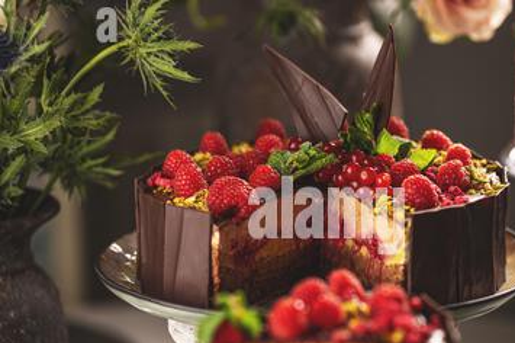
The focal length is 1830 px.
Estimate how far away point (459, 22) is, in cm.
115.9
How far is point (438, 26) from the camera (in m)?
1.17
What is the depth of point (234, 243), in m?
1.00
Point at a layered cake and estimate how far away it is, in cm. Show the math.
Pixel: (324, 205)
Opposite edges: (138, 214), (507, 194)
Size in pixels = sqrt((507 - 138)^2 + (214 - 194)^2) = 370 px
Real size: about 20.2 cm
Depth = focal length * real size / size in pixels = 1830 * 20.2 / 370 = 99.9 cm
